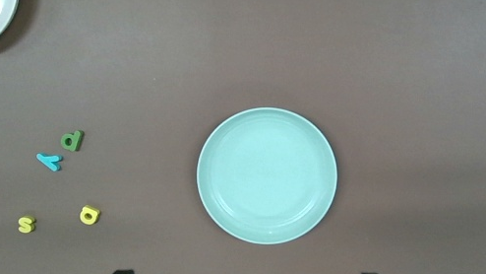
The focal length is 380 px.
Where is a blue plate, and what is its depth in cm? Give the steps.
Pixel: (268, 166)
Endpoints: (197, 175), (336, 175)
Apparent span = 336 − 197 = 139 px
Real span ≈ 19.9 cm
Distance from the camera = focal length × real span / apparent span = 380 × 19.9 / 139 = 54.4 cm
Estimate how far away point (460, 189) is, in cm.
56.4
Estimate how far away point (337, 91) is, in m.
0.545
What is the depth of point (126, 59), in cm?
54.2
